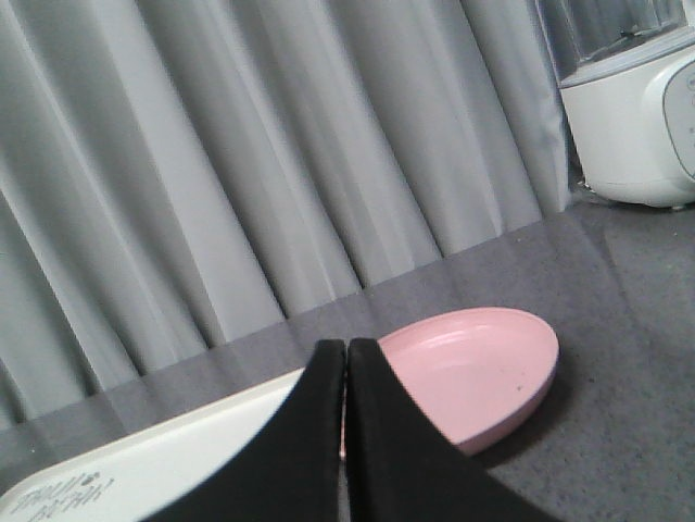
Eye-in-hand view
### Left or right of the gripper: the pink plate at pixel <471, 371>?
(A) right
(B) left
A

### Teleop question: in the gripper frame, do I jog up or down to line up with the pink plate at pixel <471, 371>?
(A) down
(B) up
A

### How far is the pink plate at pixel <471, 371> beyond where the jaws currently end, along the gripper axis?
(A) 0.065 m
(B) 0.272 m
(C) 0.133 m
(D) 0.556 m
B

